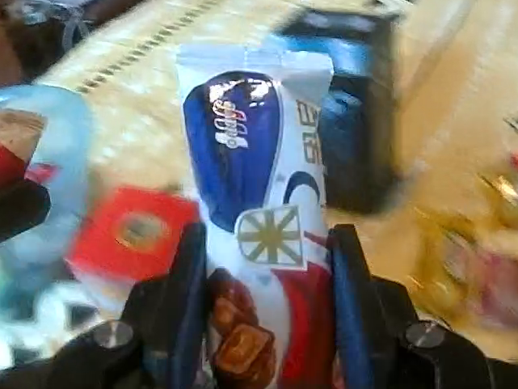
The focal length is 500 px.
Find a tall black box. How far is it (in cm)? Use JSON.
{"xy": [357, 124], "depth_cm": 43.3}
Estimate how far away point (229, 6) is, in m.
0.95
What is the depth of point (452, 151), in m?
0.52
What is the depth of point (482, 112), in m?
0.56
